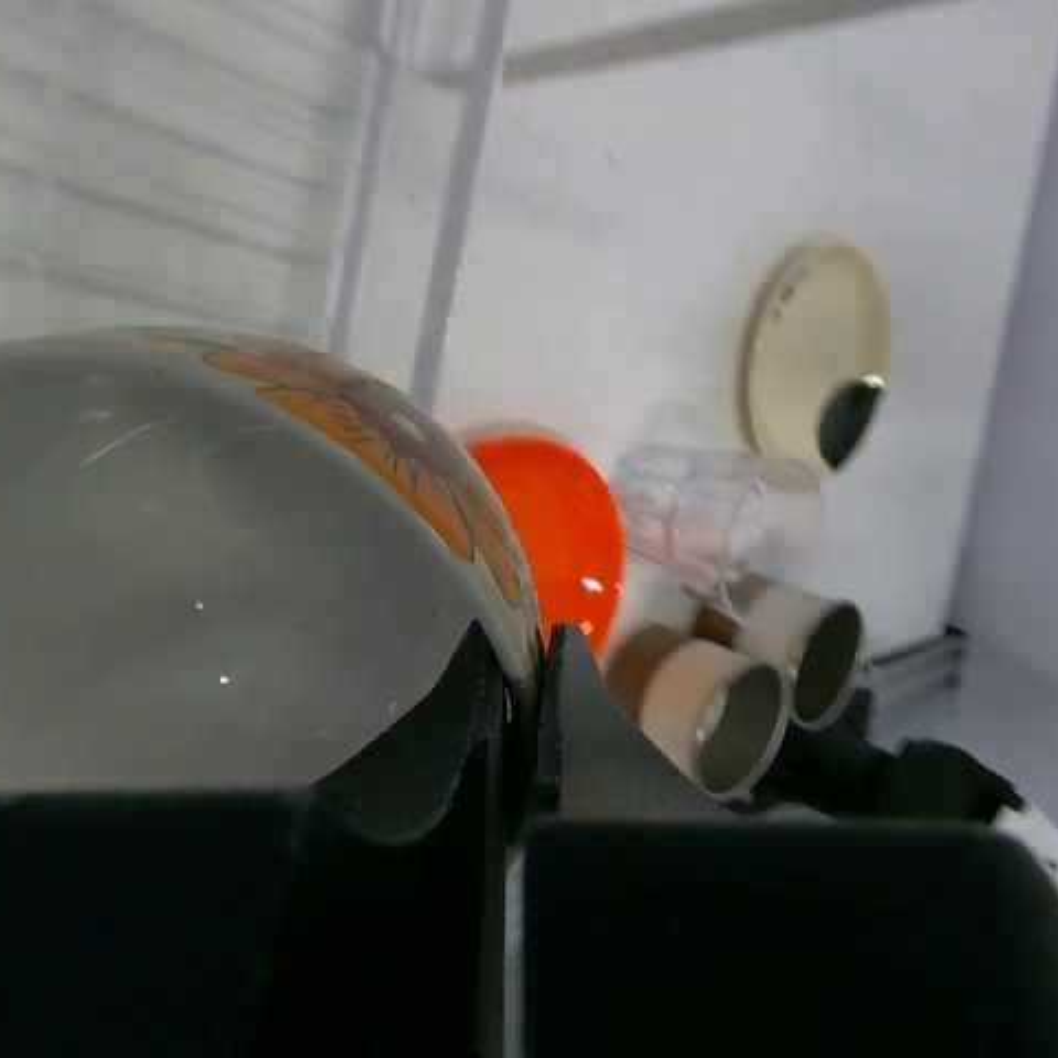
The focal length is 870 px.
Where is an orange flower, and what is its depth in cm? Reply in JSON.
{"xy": [355, 408], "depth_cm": 12.0}
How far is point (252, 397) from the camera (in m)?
0.107
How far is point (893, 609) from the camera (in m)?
0.733
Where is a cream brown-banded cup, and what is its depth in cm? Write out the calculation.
Pixel: (657, 682)
Edge pixels: (630, 639), (772, 755)
Span in pixels = sqrt((772 - 630)^2 + (755 - 639)^2) = 183 px
True span: about 10.1 cm
Distance from the camera = focal length * true span / span in pixels = 870 * 10.1 / 183 = 48.0 cm
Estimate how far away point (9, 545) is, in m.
0.151
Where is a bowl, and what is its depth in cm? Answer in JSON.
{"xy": [173, 556], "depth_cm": 17.2}
